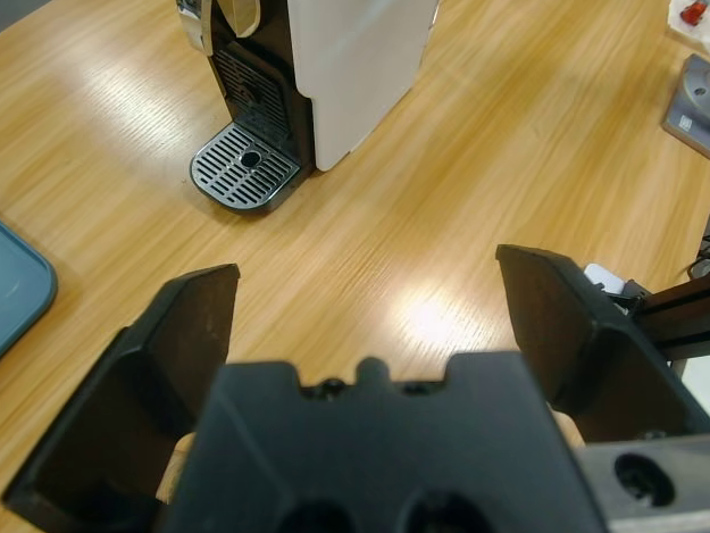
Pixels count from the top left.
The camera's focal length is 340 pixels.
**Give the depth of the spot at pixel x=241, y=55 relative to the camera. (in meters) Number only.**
0.251

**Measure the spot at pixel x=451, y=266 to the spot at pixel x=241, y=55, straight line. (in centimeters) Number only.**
24.4

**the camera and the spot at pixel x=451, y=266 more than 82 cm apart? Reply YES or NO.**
NO

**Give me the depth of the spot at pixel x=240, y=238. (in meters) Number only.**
0.322

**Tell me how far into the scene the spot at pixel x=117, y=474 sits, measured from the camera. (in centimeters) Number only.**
6.9

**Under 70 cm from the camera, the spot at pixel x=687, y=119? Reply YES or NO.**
YES

